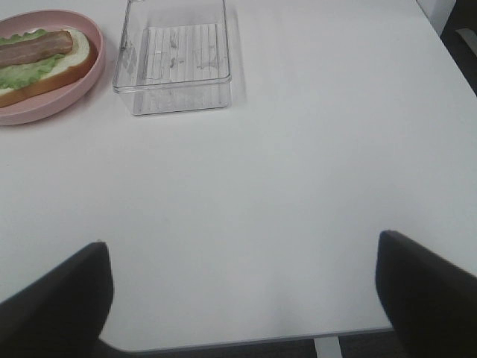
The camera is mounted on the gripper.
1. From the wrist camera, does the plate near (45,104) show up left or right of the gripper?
Left.
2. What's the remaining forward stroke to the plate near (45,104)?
33 cm.
